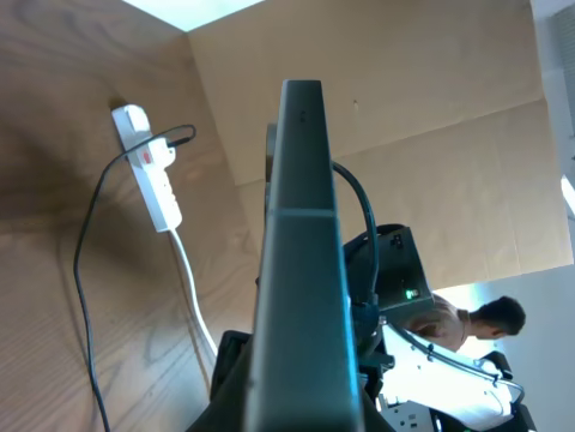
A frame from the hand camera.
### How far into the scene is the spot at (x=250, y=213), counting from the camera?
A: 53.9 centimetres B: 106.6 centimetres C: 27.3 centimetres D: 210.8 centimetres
B

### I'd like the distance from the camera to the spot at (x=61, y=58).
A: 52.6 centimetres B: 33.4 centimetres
A

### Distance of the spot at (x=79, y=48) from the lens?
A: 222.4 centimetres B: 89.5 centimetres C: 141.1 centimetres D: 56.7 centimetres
D

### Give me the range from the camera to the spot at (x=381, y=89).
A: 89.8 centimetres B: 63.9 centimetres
A

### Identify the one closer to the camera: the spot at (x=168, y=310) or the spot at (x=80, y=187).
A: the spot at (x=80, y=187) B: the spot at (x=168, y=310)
A

